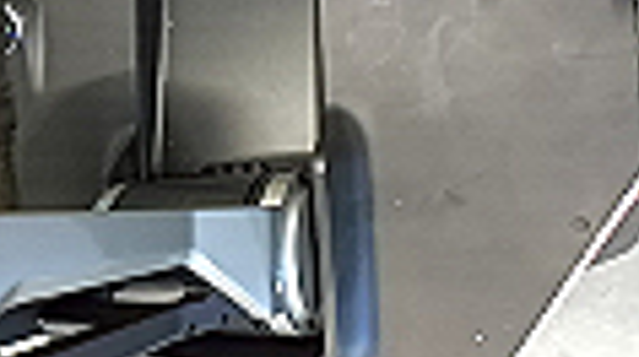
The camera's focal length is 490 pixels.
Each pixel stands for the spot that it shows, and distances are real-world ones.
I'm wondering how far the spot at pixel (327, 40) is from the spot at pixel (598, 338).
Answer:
It's about 0.507 m.
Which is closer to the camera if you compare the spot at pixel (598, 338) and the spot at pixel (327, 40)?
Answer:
The closer one is the spot at pixel (327, 40).
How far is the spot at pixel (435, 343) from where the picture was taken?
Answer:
Approximately 0.369 m.
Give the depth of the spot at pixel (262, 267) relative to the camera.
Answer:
0.310 m from the camera.
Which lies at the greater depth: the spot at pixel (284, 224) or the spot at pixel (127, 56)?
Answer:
That would be the spot at pixel (127, 56).
